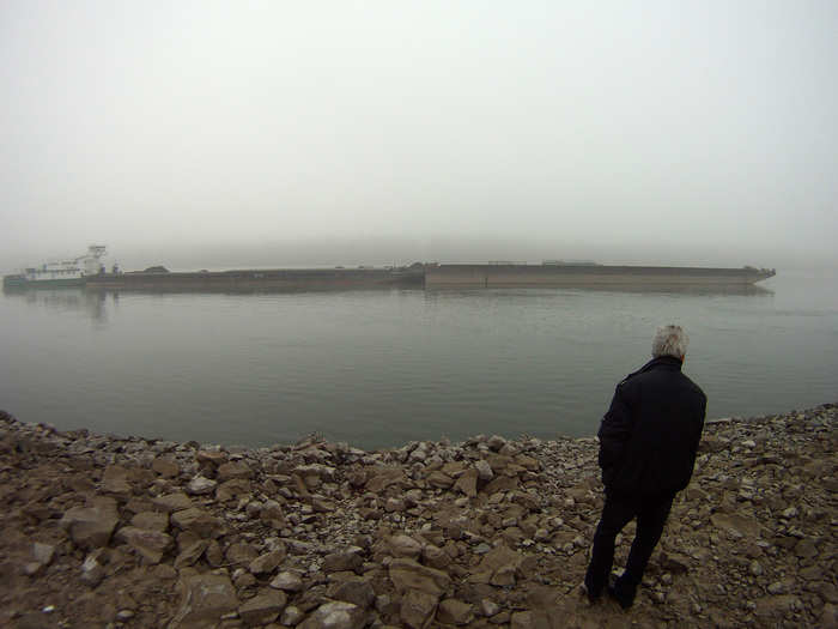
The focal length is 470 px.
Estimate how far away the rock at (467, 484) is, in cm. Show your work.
Edge pixels: (469, 468), (469, 497)
True span ~ 27.1 cm
Span in the image = 497 - 468 = 29 px
Depth = focal length * true span / span in the image = 470 * 27.1 / 29 = 439.2 cm
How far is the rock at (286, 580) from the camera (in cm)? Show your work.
Edge pixels: (273, 577), (302, 584)
True span ~ 17.3 cm
Span in the image = sqrt((302 - 273)**2 + (584 - 577)**2) = 30 px
Depth = focal length * true span / span in the image = 470 * 17.3 / 30 = 271.0 cm
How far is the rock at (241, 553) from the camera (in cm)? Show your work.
Edge pixels: (225, 553), (258, 553)
True span ~ 21.9 cm
Span in the image = 258 - 225 = 33 px
Depth = focal length * true span / span in the image = 470 * 21.9 / 33 = 311.9 cm
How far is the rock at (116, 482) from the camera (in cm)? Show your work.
Edge pixels: (116, 464), (116, 498)
True span ~ 27.8 cm
Span in the image = 498 - 464 = 34 px
Depth = focal length * true span / span in the image = 470 * 27.8 / 34 = 384.3 cm
